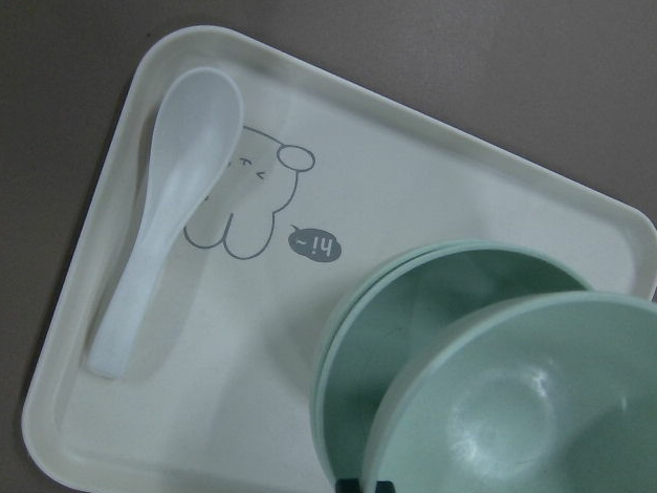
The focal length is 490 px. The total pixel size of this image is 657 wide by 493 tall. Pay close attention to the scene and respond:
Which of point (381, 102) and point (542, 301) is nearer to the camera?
point (542, 301)

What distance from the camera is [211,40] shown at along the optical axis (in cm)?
22.1

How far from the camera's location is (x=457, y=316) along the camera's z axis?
0.234 m

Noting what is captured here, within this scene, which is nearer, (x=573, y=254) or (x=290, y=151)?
(x=290, y=151)

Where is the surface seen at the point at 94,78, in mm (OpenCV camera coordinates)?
(-104, -75, 217)

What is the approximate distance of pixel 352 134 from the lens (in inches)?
9.78

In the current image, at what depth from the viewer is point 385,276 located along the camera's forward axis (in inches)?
8.45

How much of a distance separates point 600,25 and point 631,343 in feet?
0.631

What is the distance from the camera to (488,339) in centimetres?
19.7

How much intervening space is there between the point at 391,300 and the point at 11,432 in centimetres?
18.6

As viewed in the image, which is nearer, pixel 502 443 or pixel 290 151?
pixel 502 443

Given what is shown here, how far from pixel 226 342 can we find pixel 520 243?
17.1 cm

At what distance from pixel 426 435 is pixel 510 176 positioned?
0.487ft

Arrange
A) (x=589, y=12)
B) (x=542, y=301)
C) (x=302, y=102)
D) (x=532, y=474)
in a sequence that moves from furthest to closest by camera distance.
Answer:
(x=589, y=12) → (x=302, y=102) → (x=532, y=474) → (x=542, y=301)

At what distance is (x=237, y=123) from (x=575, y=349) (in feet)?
0.560

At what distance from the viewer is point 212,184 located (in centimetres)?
22.1

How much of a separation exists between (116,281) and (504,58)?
9.04 inches

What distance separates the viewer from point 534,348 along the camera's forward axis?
199 mm

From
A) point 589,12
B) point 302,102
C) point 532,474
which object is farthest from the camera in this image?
point 589,12

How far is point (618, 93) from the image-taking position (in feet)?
0.935

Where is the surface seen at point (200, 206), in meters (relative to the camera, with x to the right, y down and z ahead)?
(-0.061, -0.019, 0.234)

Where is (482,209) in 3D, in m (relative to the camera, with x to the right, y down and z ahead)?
(0.085, -0.021, 0.270)

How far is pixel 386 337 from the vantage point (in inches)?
8.97
